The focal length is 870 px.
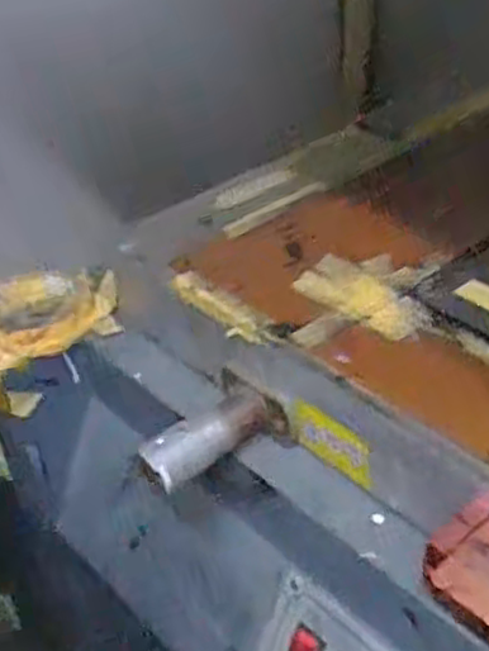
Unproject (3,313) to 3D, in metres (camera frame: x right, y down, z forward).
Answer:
(-0.190, -0.008, 0.720)

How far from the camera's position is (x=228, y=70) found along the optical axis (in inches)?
36.34

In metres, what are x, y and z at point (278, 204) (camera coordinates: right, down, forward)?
(0.027, -0.094, 0.696)

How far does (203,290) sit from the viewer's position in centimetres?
59.0

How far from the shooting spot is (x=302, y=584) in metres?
0.57

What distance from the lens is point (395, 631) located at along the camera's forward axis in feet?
1.66

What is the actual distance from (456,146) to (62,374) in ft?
1.21

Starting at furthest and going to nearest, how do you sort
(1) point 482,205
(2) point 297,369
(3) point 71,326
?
(1) point 482,205 → (3) point 71,326 → (2) point 297,369

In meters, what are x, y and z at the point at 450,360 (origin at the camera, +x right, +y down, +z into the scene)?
(0.121, 0.020, 0.506)

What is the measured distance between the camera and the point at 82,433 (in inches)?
28.72

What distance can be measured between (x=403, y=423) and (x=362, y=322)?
88 millimetres

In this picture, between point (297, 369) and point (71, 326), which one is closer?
point (297, 369)

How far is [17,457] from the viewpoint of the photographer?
2.473 feet

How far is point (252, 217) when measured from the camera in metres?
0.68

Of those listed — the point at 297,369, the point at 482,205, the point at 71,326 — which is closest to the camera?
the point at 297,369

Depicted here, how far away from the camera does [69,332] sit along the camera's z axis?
2.225 ft

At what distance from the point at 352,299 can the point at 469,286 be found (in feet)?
0.25

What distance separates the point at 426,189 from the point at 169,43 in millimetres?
272

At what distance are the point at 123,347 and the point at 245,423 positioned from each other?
0.17 m

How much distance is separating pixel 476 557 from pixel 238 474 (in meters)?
0.20

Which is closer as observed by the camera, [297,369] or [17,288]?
[297,369]

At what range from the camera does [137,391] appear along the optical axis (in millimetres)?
707

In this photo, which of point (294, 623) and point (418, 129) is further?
point (418, 129)
